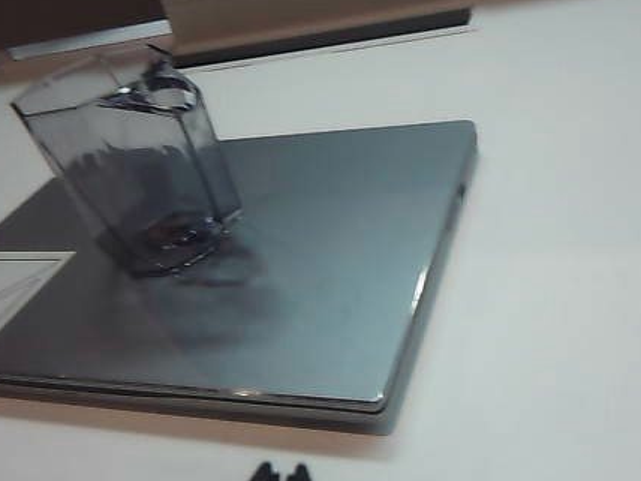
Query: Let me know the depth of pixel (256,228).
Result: 0.389 m
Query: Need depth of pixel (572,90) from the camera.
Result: 0.459 m
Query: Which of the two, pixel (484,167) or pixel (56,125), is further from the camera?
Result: pixel (484,167)
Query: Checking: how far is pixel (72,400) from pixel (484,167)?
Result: 0.262 m
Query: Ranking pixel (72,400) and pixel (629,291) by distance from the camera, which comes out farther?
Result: pixel (72,400)
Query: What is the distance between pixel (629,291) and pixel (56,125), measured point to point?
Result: 0.268 m
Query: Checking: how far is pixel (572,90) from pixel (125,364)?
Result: 0.337 m
